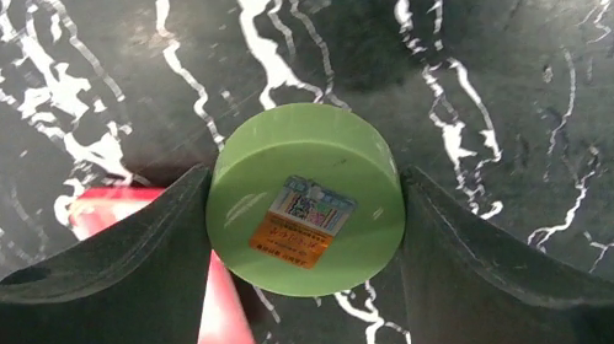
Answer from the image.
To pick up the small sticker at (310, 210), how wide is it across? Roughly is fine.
2 centimetres.
